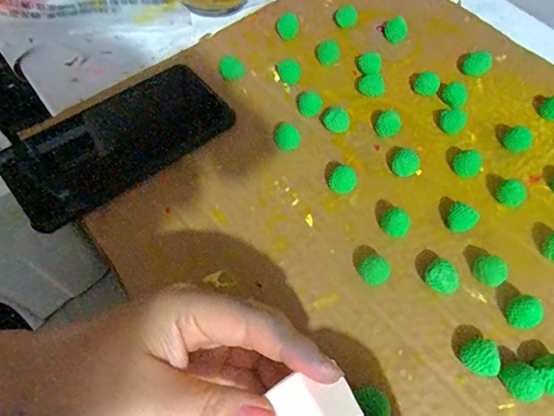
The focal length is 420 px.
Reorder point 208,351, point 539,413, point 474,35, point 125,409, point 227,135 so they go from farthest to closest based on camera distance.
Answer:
point 474,35, point 227,135, point 539,413, point 208,351, point 125,409

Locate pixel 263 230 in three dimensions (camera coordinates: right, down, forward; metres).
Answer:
(-0.009, 0.015, 0.290)

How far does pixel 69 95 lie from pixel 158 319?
251 mm

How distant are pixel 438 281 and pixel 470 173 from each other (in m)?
0.100

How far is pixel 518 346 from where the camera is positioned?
255 millimetres

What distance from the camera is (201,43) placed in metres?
0.380

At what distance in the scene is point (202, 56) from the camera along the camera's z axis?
1.194 feet

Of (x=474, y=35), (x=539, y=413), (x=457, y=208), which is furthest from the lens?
(x=474, y=35)

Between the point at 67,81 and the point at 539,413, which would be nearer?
the point at 539,413

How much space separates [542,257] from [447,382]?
4.50 inches

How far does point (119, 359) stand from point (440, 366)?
0.181m

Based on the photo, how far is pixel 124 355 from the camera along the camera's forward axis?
0.173m

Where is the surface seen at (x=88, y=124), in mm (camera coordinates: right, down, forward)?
(-139, -61, 307)

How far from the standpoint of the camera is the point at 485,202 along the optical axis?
0.307 meters

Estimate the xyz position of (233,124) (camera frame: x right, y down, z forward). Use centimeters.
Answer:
(-3.5, -6.8, 33.7)

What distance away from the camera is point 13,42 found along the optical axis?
37.1cm

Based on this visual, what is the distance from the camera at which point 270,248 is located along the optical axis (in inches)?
11.12

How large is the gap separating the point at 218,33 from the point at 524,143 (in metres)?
0.280

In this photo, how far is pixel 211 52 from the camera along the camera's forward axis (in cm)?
36.9

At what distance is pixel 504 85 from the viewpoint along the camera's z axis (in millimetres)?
367

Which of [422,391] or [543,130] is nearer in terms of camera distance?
[422,391]

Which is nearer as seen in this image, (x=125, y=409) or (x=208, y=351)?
(x=125, y=409)

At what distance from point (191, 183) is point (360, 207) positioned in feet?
0.409
